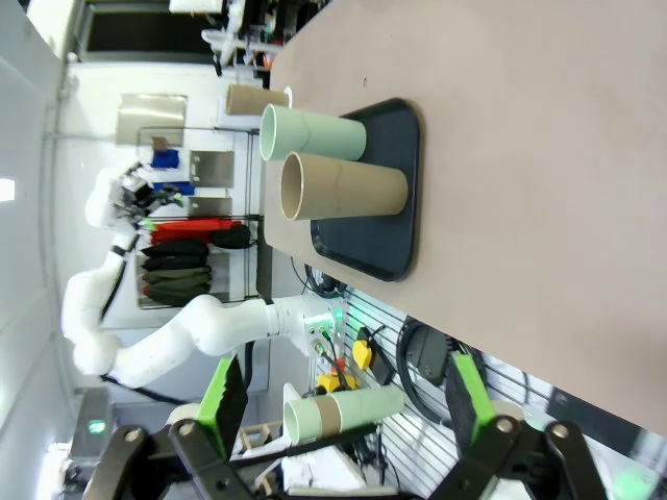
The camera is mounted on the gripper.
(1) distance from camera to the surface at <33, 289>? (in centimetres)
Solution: 299.8 cm from the camera.
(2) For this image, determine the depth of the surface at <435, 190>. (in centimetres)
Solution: I'd say 45.6 cm.
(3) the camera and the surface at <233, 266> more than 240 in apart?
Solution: nope
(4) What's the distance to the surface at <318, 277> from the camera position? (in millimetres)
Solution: Maybe 1074 mm.
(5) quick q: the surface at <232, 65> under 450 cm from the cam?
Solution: yep
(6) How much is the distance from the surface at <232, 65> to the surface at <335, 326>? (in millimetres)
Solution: Best guess: 3367 mm.
